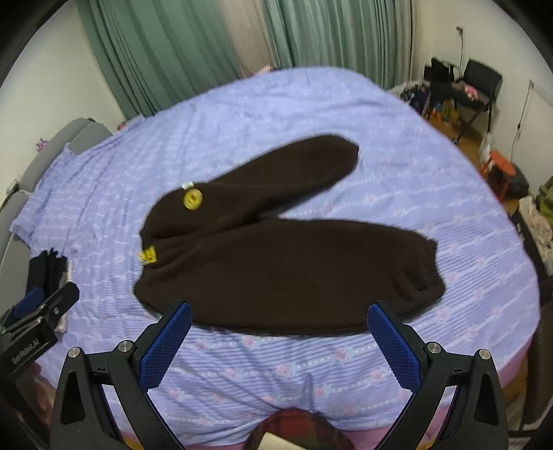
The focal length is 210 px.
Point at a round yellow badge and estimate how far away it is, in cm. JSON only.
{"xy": [192, 198], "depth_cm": 40.4}
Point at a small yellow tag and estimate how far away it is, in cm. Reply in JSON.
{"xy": [148, 255], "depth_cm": 36.1}
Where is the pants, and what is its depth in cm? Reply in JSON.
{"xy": [276, 249], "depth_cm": 33.0}
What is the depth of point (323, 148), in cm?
44.2
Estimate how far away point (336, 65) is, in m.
1.563
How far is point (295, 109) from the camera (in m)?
0.635
